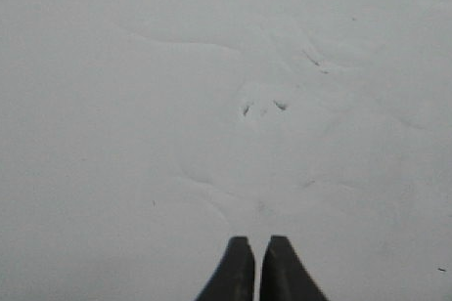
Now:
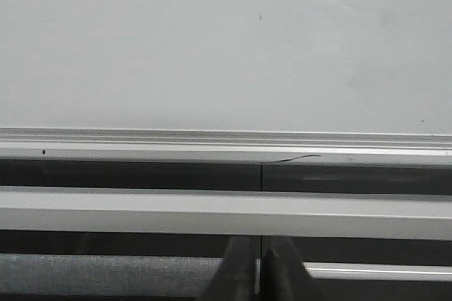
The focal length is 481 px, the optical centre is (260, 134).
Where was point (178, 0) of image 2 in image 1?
[78, 188]
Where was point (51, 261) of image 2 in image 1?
out of view
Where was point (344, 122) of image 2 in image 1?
hidden
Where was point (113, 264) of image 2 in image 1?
out of view
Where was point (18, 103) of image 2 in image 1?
out of view
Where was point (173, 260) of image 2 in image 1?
out of view
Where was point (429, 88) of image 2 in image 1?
hidden
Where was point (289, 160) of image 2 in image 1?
out of view
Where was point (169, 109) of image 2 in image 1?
[59, 287]
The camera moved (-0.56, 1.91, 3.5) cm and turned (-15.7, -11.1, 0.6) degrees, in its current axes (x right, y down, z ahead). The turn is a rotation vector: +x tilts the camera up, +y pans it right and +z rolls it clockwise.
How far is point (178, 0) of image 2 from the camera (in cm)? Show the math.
Same point in image 1: (78, 188)
Lens distortion: small
Corrected for the turn = (78, 188) rotated by (15.7, 11.1, -0.6) degrees = (178, 57)
Disparity in y = 57 - 0 = 57 px
Pixels from centre = 57 - 134 = -77 px
Depth = (focal length * move down - pixels from centre * move ahead) / disparity = (481 * 1.91 - (-77) * 3.5) / 57 = (918.71 - (-269.5)) / 57 = 1188.21 / 57 = 20.8 cm
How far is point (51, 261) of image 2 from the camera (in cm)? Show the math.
Same point in image 1: out of view, so can't triangulate
Estimated depth ~ 30.8 cm
